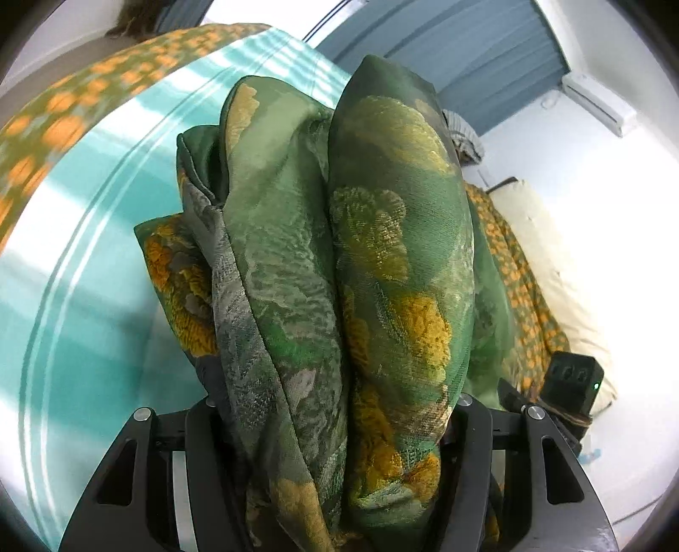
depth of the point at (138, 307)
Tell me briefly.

Maybe 6.1 inches.

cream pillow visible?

yes

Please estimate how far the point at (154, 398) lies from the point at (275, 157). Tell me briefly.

Around 6.6 inches.

